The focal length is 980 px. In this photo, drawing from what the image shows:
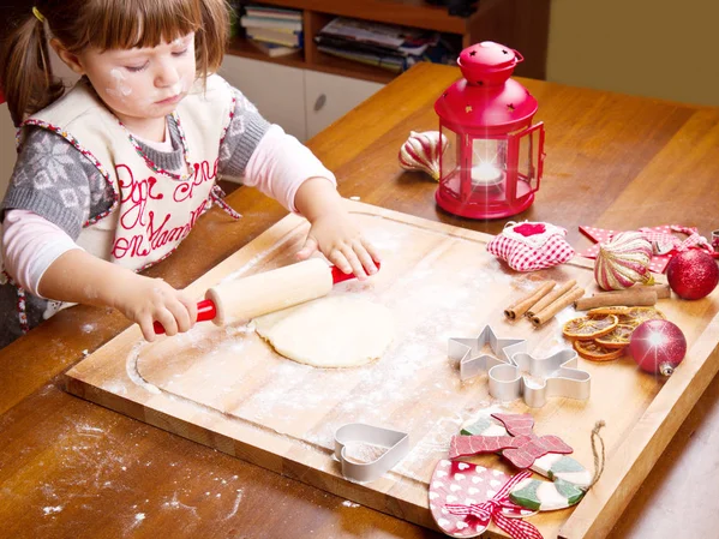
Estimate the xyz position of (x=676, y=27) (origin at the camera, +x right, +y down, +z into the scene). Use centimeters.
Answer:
(89, -68, 276)

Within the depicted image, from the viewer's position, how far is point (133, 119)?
132cm

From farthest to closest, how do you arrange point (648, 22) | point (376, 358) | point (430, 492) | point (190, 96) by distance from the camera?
point (648, 22) > point (190, 96) > point (376, 358) > point (430, 492)

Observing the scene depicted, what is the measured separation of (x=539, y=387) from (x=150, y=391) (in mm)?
422

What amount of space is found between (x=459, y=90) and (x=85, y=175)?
53cm

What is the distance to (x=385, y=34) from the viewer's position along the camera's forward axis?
9.55 ft

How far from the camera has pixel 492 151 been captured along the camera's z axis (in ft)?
4.68

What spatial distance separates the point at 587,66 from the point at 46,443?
2315mm

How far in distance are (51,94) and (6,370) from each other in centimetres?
39

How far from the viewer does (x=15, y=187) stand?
1221 millimetres

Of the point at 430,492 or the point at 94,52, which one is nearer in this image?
the point at 430,492

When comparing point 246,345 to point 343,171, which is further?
point 343,171

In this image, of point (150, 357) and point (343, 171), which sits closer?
point (150, 357)

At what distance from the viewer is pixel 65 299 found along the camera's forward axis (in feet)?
3.86

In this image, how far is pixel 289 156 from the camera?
4.73 feet

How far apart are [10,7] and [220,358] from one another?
3.42 feet

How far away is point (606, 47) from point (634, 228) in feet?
5.42

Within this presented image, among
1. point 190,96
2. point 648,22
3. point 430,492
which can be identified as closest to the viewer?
point 430,492

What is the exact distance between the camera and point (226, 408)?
105 cm

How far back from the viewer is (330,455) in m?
0.97

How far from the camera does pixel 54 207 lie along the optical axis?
47.8 inches

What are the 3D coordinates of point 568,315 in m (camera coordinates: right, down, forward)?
(0.25, 0.06, 1.18)

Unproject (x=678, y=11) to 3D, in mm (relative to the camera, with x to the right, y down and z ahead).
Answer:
(892, -721, 2732)
